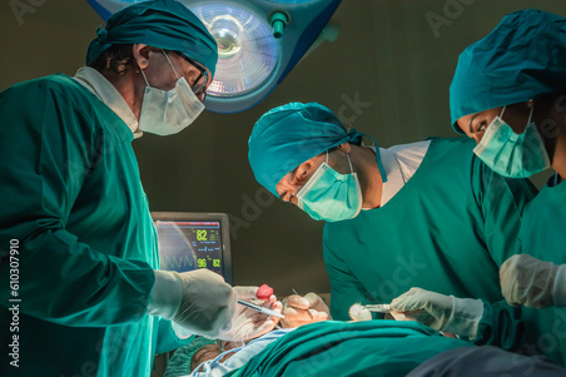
Tell me which of the patient vital signs monitor and the green surgical cap located at [525, 63] sits nearer to the lens. Answer in a sentence.

Comparing the patient vital signs monitor with the green surgical cap located at [525, 63], the nearer to the camera is the green surgical cap.

Which is the more distant of the white surgical glove located at [541, 282] and the white surgical mask located at [169, 107]? Answer in a sentence.

Comparing the white surgical glove located at [541, 282] with the white surgical mask located at [169, 107], the object at greater depth is the white surgical mask.

Quick one: is the white surgical mask located at [169, 107] under 0.33ft wide? Yes or no?

no

